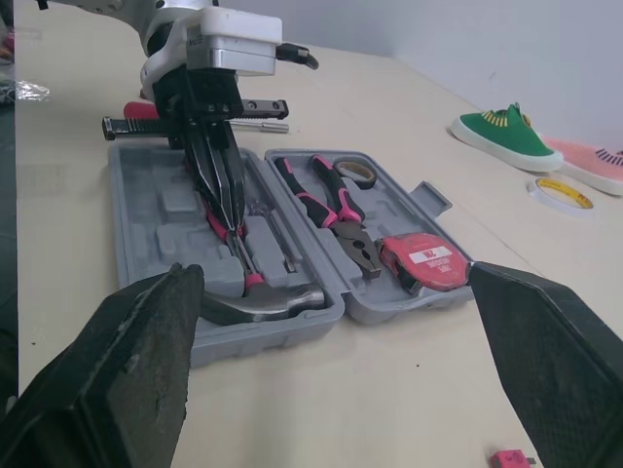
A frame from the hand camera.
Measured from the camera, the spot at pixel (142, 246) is 23.2 cm away.
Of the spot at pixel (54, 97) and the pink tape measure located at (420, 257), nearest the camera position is the pink tape measure located at (420, 257).
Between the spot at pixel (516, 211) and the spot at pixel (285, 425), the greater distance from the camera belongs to the spot at pixel (516, 211).
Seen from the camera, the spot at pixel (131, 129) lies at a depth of 26.0 cm.
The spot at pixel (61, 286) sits 20.9 cm from the camera.
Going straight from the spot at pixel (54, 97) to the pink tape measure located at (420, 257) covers 37.6 cm.
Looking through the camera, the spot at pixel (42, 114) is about 34.2 cm away.
